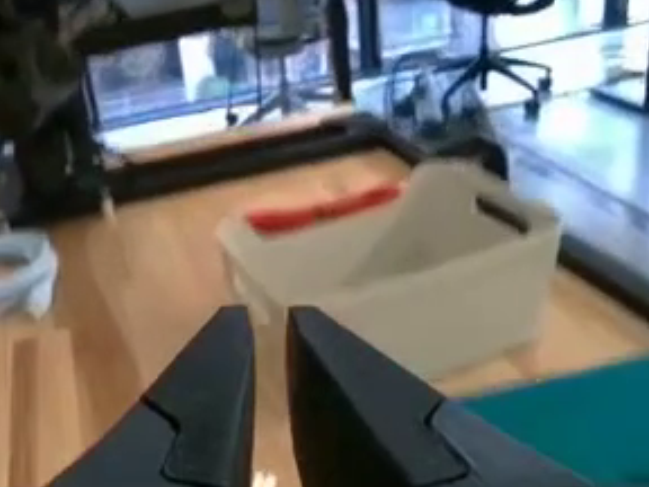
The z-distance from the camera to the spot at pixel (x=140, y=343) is 1.7 ft.
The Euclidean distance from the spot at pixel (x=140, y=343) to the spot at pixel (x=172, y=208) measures 0.8 ft.
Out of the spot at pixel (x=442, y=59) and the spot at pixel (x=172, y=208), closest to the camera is the spot at pixel (x=172, y=208).
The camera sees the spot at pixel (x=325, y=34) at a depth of 10.3 ft.
